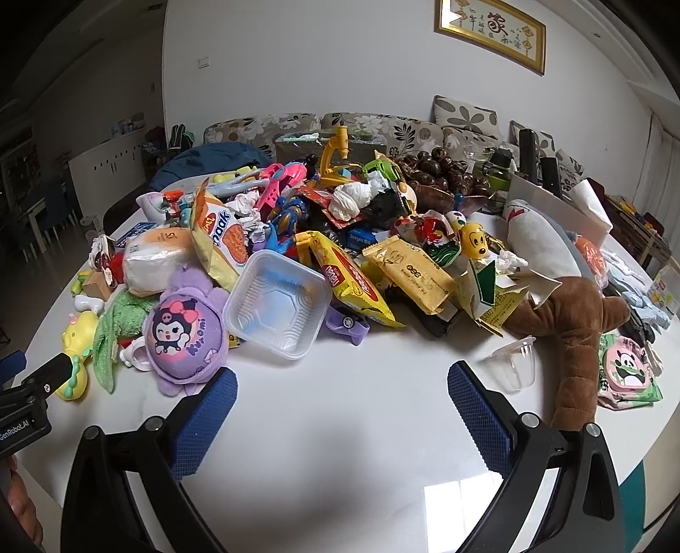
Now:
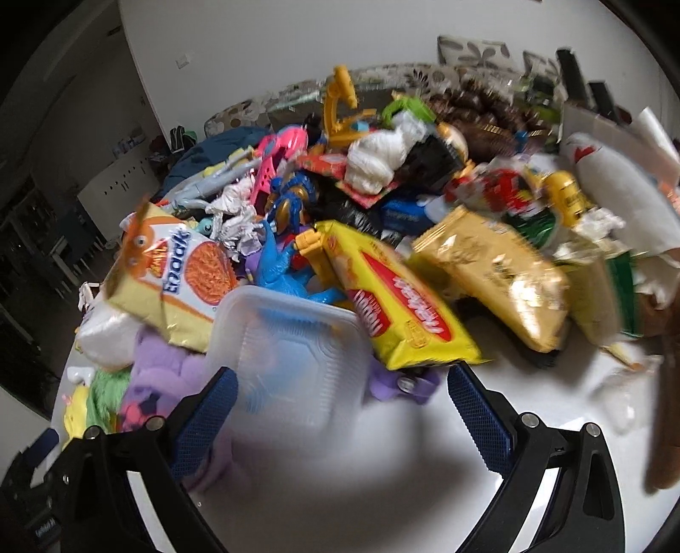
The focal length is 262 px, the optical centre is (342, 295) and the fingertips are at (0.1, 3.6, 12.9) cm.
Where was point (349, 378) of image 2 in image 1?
[313, 319]
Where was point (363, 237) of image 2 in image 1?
[334, 244]
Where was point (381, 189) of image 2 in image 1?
[350, 219]
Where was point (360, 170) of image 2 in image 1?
[339, 204]
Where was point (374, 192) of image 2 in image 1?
[345, 220]
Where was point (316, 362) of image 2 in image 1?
[294, 308]
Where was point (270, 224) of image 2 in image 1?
[274, 226]
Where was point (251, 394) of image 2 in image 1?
[249, 321]
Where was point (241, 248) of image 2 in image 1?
[252, 236]
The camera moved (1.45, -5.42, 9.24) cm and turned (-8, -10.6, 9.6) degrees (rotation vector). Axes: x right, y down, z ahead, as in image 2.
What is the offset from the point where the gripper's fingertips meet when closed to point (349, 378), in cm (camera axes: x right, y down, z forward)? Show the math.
Match in image 1: (313, 319)
Lens distortion: small
Corrected for the turn = (313, 319) rotated by (8, 10.6, -9.6) degrees = (363, 283)
Shift in y = 283 - 378 = -95 px
Pixels from centre = 283 - 295 = -12 px
Depth = (focal length * move down - pixels from centre * move ahead) / shift = (262 * (-5.42) - (-12) * 9.24) / (-95) = (-1420.04 - (-110.88)) / (-95) = -1309.16 / (-95) = 13.8 cm
Right of the camera = (x - centre x) * depth / focal length = (349 - 342) * 13.8 / 262 = 0.4 cm
Down from the camera = (y - centre y) * depth / focal length = (378 - 295) * 13.8 / 262 = 4.4 cm
From the fingertips = (right, down, depth) - fingertips = (0.4, 4.4, 13.8) - (0.1, 3.6, 12.9) = (0.3, 0.8, 0.9) cm
Between the fingers? maybe
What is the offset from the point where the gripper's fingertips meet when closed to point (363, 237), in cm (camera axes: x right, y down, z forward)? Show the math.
Match in image 1: (334, 244)
Lens distortion: small
Corrected for the turn = (334, 244) rotated by (8, 10.6, -9.6) degrees = (371, 202)
Shift in y = 202 - 237 = -35 px
Pixels from centre = 202 - 295 = -93 px
Depth = (focal length * move down - pixels from centre * move ahead) / shift = (262 * (-5.42) - (-93) * 9.24) / (-35) = (-1420.04 - (-859.32)) / (-35) = -560.72 / (-35) = 16.0 cm
Right of the camera ~ 1.3 cm
Down from the camera ~ -3.7 cm
From the fingertips = (right, down, depth) - fingertips = (1.3, -3.7, 16.0) - (0.1, 3.6, 12.9) = (1.2, -7.3, 3.1) cm
Between the fingers? no
